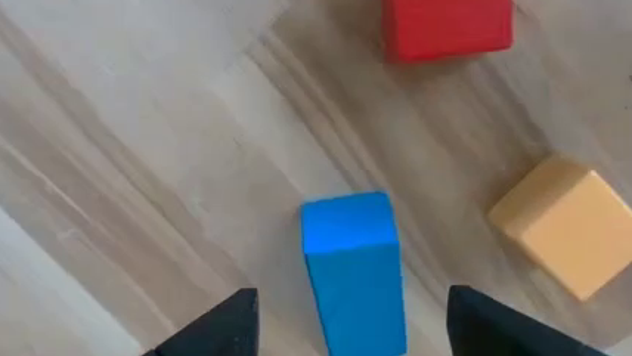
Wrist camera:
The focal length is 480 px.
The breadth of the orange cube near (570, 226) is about 30mm.
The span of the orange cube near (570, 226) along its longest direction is 42mm.
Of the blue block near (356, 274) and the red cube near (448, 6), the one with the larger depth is the blue block.
